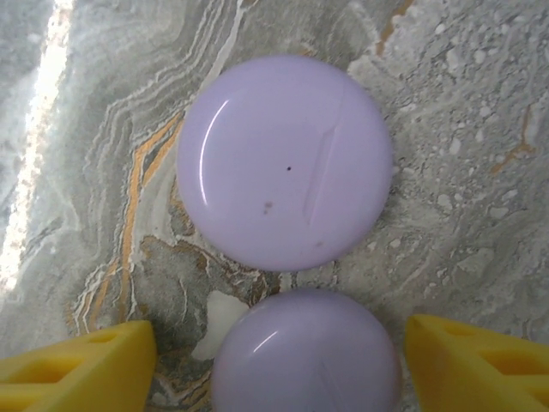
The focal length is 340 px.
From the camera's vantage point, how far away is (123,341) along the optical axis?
0.077 m

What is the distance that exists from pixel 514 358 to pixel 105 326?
0.332ft

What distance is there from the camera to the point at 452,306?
0.328 feet

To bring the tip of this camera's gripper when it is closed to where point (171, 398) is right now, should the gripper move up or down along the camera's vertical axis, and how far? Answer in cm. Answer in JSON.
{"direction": "down", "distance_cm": 2.1}

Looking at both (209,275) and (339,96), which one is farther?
(209,275)

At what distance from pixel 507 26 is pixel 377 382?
10.0 centimetres

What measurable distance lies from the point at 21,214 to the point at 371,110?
9.1 cm

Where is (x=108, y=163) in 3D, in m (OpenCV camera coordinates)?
(-0.044, -0.011, 0.087)

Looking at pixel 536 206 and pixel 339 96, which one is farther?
pixel 536 206

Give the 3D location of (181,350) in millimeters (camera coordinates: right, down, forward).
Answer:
(-27, 42, 96)

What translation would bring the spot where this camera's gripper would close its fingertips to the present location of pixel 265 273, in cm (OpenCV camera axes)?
(-0.4, -1.7, 0.0)

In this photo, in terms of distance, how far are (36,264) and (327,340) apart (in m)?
0.079

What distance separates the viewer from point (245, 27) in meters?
0.084

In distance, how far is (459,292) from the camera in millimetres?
99

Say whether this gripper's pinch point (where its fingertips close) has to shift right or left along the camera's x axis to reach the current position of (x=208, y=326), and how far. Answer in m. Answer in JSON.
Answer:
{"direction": "left", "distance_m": 0.020}

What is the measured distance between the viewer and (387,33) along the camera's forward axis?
0.087 meters

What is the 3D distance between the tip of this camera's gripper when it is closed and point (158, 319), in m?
0.034

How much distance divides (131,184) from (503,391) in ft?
0.297

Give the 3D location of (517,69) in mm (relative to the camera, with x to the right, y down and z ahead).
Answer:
(66, -37, 91)

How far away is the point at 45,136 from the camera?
0.278 ft

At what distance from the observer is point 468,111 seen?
9.2 cm

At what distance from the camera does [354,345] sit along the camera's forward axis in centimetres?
8.1

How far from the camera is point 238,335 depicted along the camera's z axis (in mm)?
85

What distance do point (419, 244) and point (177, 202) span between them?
69mm
